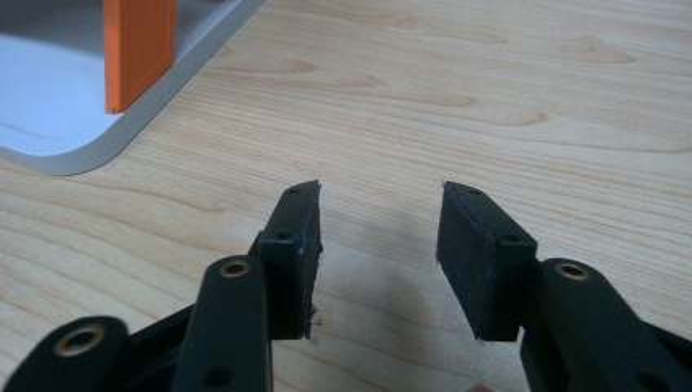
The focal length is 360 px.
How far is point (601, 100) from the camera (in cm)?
17.4
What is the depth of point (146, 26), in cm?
14.8
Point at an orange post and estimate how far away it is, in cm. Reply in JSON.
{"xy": [137, 20], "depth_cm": 14.3}
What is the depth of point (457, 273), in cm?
8.9
